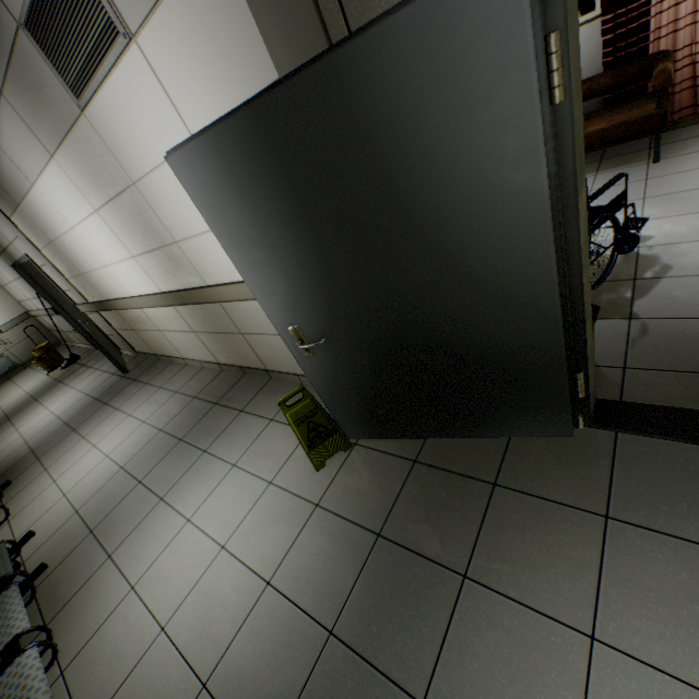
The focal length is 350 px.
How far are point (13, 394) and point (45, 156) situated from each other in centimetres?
736

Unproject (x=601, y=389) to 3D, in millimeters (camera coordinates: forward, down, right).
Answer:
(2111, 241, 1521)

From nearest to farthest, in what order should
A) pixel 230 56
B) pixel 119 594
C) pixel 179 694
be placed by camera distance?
pixel 230 56 < pixel 179 694 < pixel 119 594

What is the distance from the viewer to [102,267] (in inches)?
170

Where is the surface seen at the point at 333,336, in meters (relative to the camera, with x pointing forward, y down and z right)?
(1.96, -0.07, -0.09)

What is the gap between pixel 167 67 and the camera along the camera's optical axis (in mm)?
1828

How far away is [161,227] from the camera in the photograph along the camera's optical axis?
2.95m

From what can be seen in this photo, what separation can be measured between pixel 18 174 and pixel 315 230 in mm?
4295

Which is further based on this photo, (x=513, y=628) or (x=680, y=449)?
(x=680, y=449)

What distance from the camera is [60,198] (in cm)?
361

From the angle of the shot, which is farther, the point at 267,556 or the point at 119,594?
the point at 119,594

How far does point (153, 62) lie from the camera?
1.86 meters

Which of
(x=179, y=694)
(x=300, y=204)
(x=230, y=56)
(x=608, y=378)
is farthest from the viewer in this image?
(x=608, y=378)

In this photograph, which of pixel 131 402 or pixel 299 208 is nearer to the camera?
pixel 299 208

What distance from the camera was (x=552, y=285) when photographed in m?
1.42

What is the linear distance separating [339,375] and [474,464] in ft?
3.17

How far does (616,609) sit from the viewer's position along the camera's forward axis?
1364mm

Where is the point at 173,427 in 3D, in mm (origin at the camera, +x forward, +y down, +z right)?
(3861, 863, -1949)

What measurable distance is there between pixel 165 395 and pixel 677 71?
732 centimetres

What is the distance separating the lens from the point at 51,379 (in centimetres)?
761

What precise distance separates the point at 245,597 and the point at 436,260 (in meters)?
2.12

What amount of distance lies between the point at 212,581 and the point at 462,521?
1.59 metres

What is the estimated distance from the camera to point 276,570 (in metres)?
2.07
